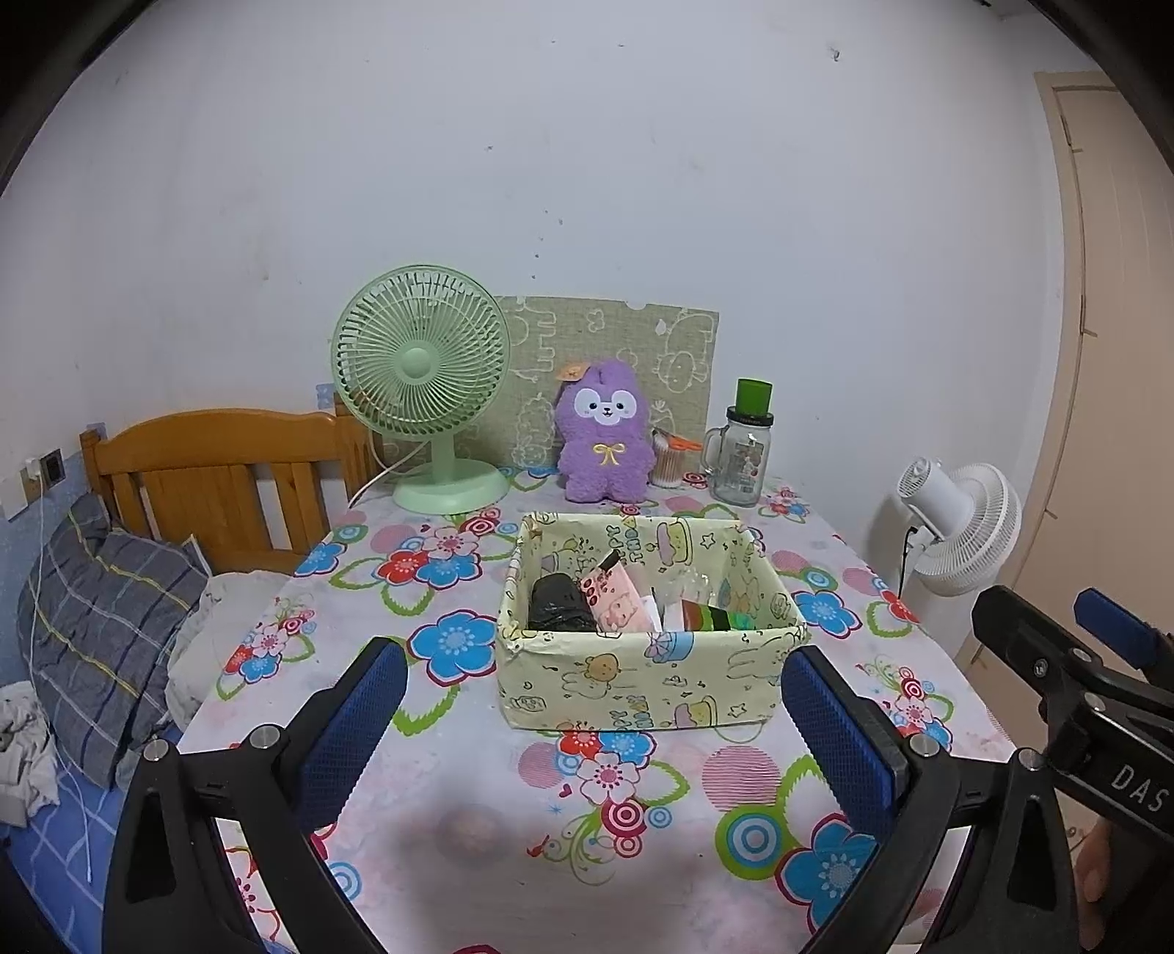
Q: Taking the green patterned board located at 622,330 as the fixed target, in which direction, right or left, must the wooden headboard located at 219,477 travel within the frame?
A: right
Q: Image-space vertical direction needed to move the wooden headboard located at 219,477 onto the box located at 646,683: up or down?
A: down
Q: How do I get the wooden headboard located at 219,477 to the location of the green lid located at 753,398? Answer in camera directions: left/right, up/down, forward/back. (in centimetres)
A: right 98.1 cm, up 9.3 cm, back 7.5 cm
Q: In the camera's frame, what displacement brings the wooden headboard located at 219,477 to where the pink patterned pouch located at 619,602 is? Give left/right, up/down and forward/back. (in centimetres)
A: right 76.8 cm, down 13.6 cm, back 35.7 cm
